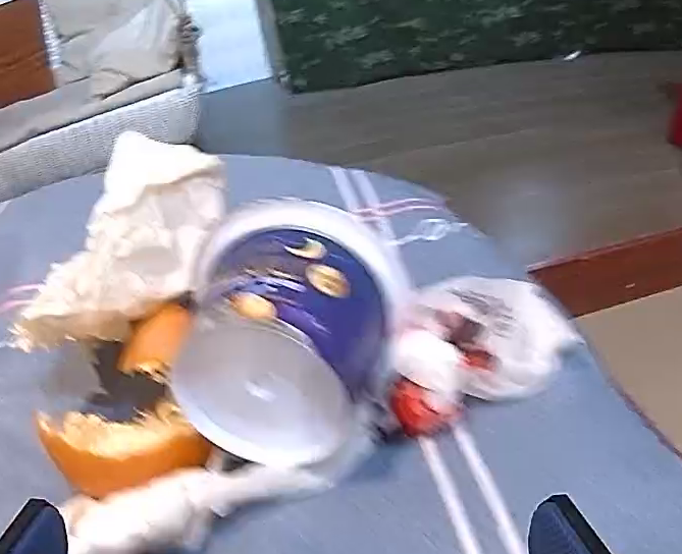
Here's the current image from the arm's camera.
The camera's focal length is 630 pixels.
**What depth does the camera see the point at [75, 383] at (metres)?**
Its depth is about 0.308 metres.

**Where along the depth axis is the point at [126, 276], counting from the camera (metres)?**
Maybe 0.272 metres.

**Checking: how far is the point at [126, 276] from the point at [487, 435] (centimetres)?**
approx 16.9 centimetres

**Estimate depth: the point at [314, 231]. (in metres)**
0.234 metres from the camera.

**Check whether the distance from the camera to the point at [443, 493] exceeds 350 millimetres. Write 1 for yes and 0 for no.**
0

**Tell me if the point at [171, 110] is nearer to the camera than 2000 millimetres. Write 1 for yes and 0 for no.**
1

